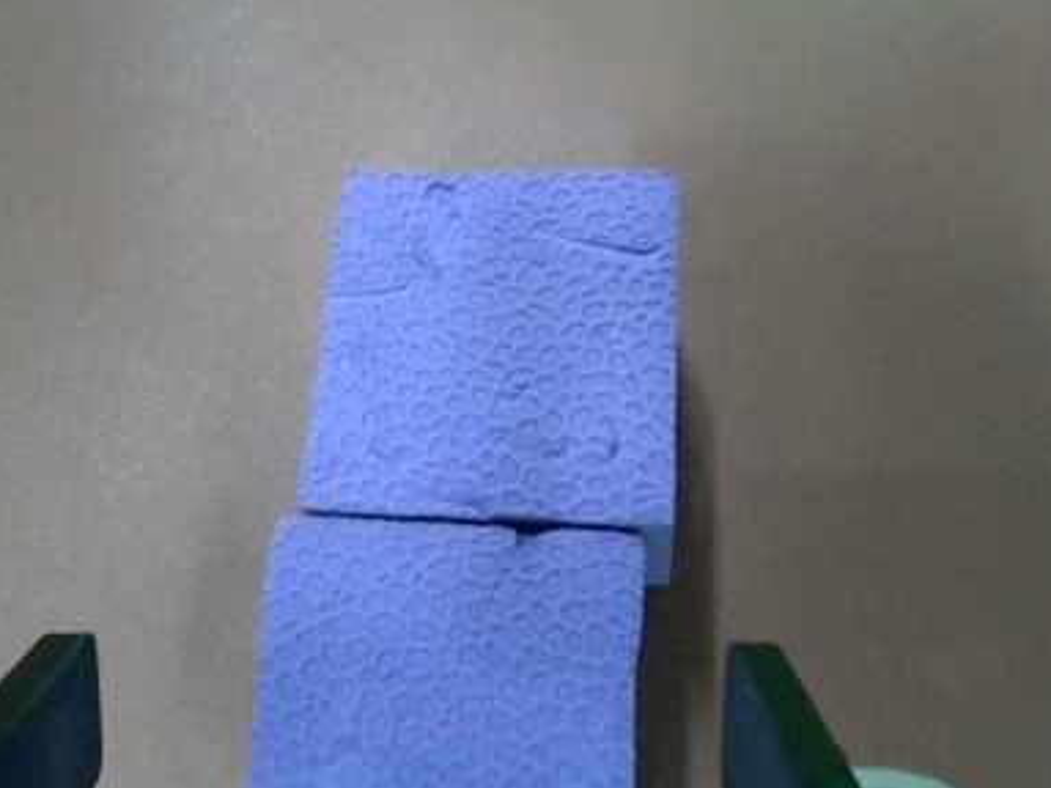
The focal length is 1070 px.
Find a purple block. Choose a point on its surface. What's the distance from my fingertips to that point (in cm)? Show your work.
Where the fingertips would meet: at (413, 697), depth ≈ 16.4 cm
Purple block: at (445, 723), depth ≈ 15.1 cm
Forward = object depth - fingertip depth = 15.1 - 16.4 = -1.3 cm
Right of the fingertips ≈ 0.5 cm
Down from the fingertips ≈ -0.1 cm
Straight-line distance = sqrt(forward^2 + right^2 + down^2) = sqrt((-1.3)^2 + 0.5^2 + (-0.1)^2) = 1.4 cm
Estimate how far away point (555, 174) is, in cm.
18.3
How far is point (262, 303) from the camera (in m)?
0.243
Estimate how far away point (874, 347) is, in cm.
24.6
